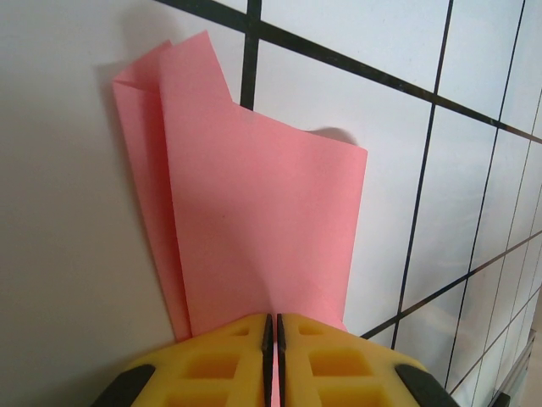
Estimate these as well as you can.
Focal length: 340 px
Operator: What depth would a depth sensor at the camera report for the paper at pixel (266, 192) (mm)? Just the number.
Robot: 84
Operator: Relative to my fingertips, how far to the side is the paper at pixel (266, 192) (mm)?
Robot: 2 to the left
